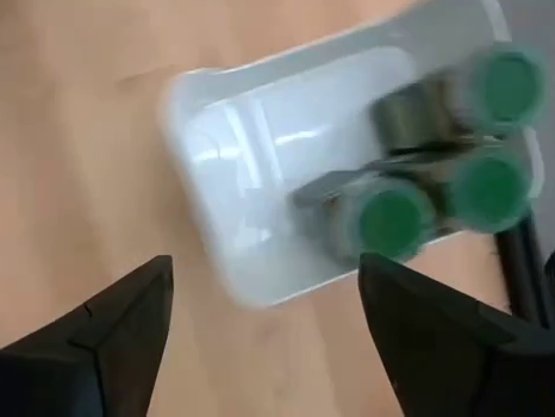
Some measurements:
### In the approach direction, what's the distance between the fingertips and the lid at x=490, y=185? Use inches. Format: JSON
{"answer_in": 3.5}

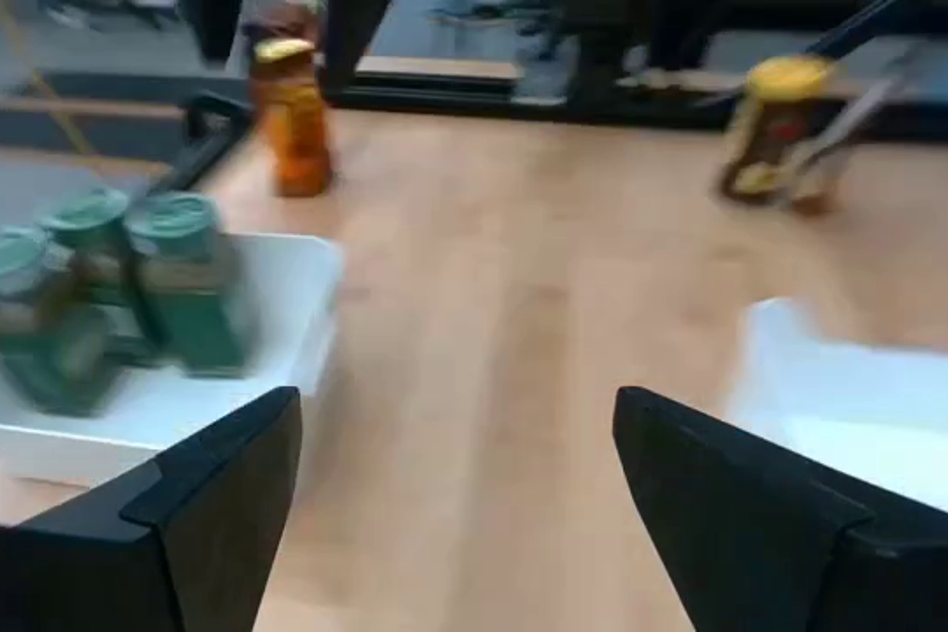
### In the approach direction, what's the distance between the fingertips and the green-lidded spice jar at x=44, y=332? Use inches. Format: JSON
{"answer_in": 7.0}

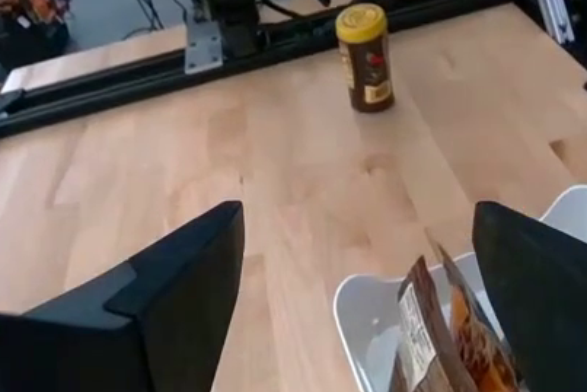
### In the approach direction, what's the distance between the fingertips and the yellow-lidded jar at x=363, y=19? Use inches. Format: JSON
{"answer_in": 14.6}

